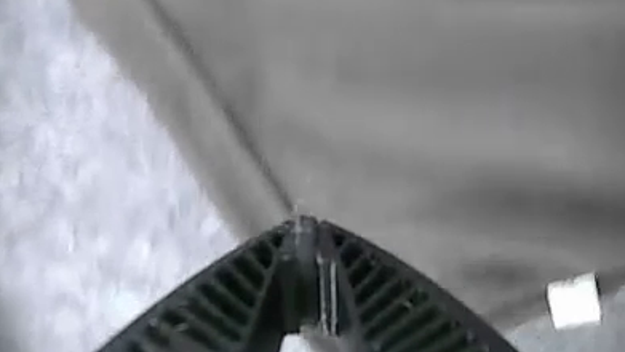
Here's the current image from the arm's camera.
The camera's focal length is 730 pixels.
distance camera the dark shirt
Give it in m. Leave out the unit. 0.20
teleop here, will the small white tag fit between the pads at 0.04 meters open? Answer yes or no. Yes
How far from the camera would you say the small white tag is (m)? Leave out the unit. 0.24
